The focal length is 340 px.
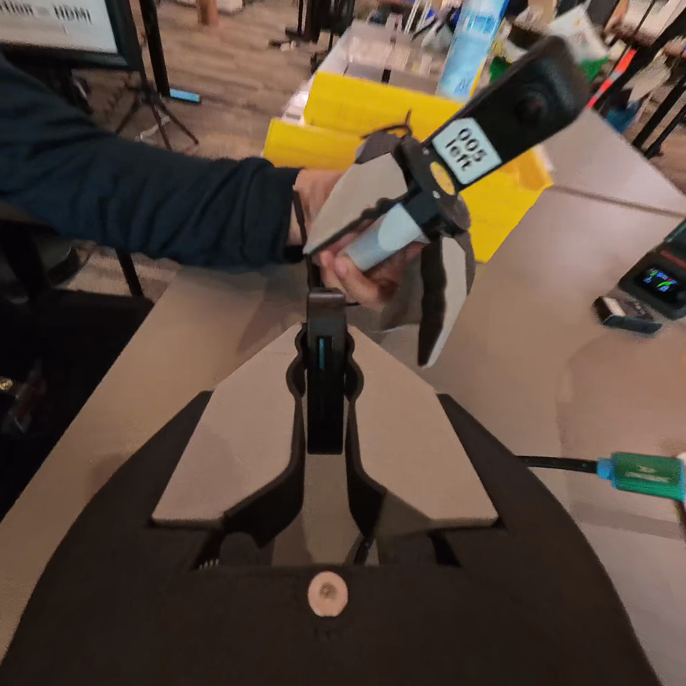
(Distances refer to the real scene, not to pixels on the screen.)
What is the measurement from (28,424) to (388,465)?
0.450 metres

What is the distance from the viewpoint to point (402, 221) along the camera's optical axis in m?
0.227

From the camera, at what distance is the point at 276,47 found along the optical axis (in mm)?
4099

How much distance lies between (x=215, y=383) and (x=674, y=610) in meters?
0.332

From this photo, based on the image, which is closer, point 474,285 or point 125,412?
point 125,412

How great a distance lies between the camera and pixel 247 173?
301 millimetres

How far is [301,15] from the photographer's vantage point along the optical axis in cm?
410.3

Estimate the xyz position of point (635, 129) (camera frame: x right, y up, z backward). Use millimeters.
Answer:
(3106, 2262, -3942)

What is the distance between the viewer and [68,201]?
310mm

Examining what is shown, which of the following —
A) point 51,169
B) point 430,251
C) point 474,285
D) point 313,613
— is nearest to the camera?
point 313,613

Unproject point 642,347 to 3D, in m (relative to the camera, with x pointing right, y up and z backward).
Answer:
(0.314, -0.007, -0.378)

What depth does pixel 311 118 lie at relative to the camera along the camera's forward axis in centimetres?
51.4

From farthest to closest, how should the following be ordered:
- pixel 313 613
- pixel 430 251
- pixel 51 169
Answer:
pixel 51 169
pixel 430 251
pixel 313 613

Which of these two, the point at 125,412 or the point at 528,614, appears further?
the point at 125,412

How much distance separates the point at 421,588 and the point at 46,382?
0.485 m

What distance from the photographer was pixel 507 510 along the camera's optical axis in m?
0.066

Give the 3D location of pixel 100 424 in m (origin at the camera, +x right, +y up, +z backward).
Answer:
(-0.164, -0.056, -0.221)

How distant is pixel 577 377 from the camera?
1.090ft

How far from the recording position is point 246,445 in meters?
0.076

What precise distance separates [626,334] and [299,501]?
0.447m

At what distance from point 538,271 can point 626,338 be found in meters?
0.119

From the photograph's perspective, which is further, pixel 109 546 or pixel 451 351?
pixel 451 351

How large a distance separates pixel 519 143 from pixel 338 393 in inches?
7.95
